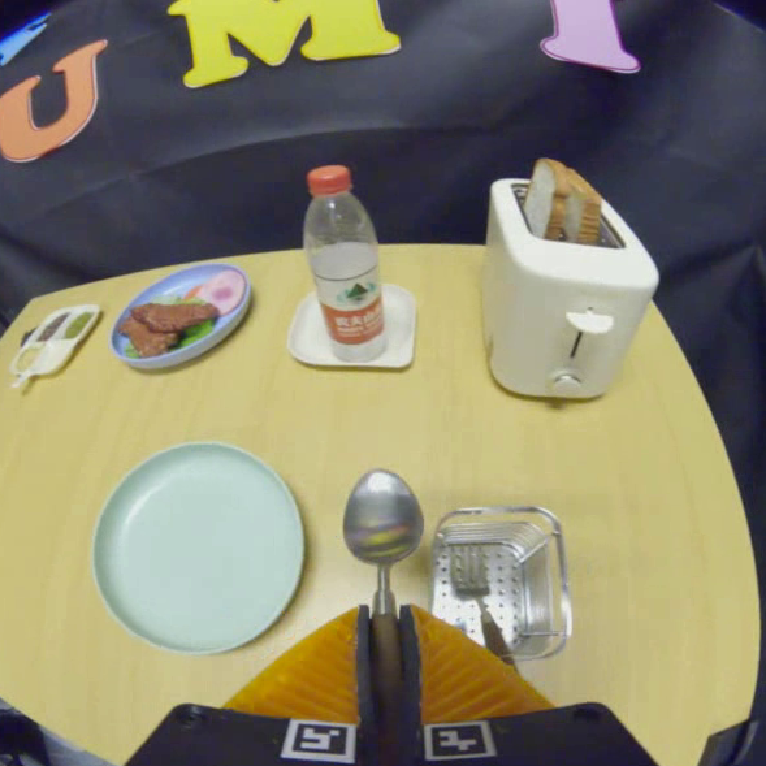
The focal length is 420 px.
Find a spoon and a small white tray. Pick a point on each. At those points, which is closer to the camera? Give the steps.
Spoon: at (381, 510), depth ~ 16.5 cm
Small white tray: at (306, 338), depth ~ 46.4 cm
Compare the depths: 16.5 < 46.4
Closer to the camera: spoon
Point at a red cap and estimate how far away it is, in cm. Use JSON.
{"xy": [329, 178], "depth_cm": 24.7}
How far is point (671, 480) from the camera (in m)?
0.33
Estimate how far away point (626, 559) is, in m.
0.29
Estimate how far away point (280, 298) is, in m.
0.52
